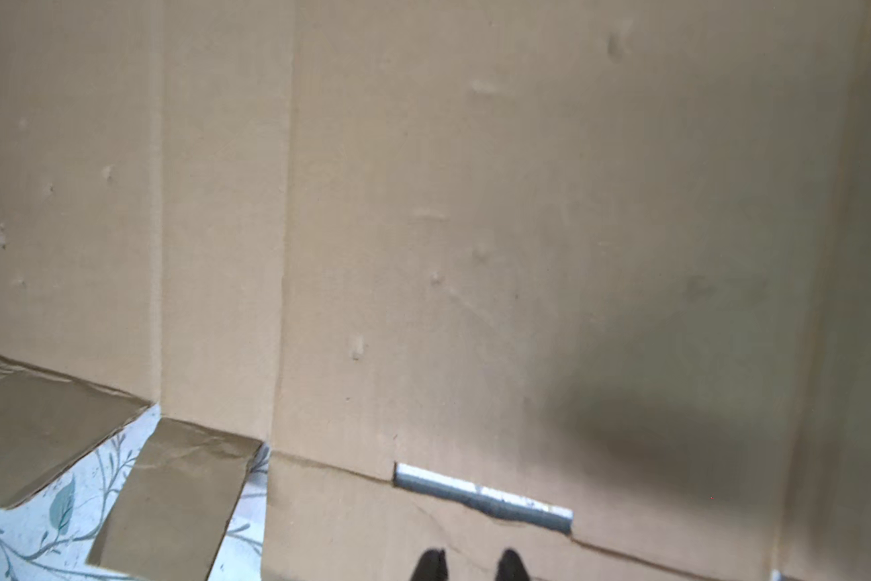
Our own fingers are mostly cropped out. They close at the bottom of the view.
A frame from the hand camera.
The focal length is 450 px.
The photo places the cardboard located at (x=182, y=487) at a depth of 6.3 inches.
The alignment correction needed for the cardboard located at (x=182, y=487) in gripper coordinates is 3.9 inches to the left and 1.4 inches down.
